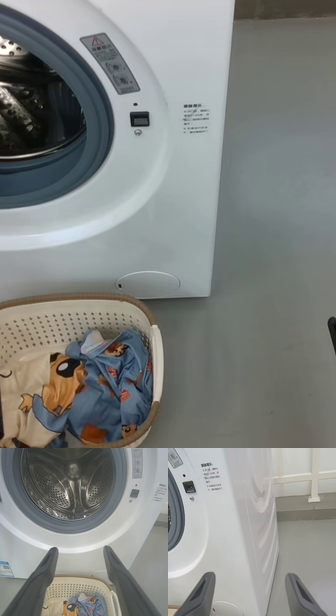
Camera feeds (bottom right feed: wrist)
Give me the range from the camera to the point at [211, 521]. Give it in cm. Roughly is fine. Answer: In this image, the depth of the point at [211, 521] is roughly 35 cm.
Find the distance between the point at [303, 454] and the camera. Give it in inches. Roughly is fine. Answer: The z-distance from the camera to the point at [303, 454] is 41 in.
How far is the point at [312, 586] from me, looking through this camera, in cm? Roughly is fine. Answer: The estimated depth of the point at [312, 586] from the camera is 64 cm.
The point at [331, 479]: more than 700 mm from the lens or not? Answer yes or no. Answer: Yes
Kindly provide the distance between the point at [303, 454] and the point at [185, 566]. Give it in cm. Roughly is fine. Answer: The vector from the point at [303, 454] to the point at [185, 566] has a length of 90 cm.
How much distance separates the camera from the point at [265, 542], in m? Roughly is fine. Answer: Relative to the camera, the point at [265, 542] sits at a depth of 0.55 m.
